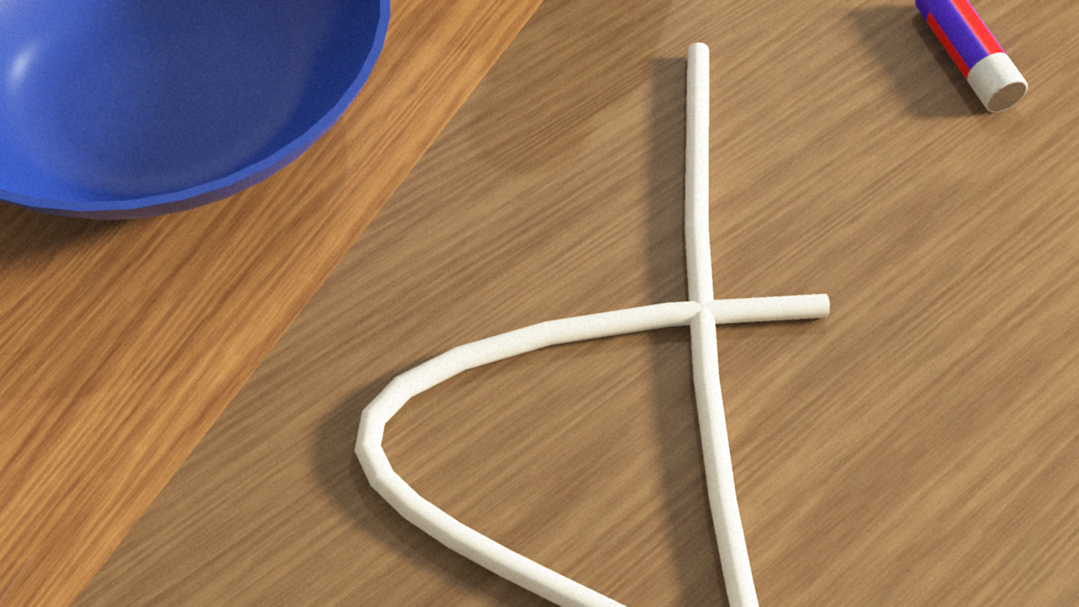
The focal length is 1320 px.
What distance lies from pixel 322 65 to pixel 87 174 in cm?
7.9

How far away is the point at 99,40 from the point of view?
1.416 ft

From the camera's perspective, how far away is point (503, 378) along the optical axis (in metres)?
0.368

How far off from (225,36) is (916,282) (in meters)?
0.234

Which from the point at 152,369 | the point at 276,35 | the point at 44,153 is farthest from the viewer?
the point at 276,35

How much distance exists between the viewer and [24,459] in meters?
0.350

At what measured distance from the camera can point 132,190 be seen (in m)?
0.396

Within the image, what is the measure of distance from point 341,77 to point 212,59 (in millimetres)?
54

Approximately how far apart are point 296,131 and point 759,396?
16.0 centimetres

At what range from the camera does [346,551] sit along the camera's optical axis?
0.338 meters

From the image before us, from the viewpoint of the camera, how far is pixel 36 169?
395 mm

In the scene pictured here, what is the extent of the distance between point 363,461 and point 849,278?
15.2 cm

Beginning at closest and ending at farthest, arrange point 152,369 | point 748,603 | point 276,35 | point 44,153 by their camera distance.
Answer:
point 748,603 < point 152,369 < point 44,153 < point 276,35

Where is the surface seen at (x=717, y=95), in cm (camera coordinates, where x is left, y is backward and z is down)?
(-5.8, -42.9, -6.8)

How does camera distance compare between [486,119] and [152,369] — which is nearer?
[152,369]

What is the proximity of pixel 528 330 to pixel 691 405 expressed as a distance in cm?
5.0

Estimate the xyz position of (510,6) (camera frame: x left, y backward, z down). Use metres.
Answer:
(0.010, -0.450, -0.101)

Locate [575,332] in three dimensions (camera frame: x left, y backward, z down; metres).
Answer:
(-0.010, -0.370, 0.008)

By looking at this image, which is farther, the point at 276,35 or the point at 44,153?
the point at 276,35

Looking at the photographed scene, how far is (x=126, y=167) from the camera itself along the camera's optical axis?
0.402 meters

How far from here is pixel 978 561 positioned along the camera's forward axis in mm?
340

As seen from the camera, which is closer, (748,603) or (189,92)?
(748,603)

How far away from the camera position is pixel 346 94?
14.67 inches
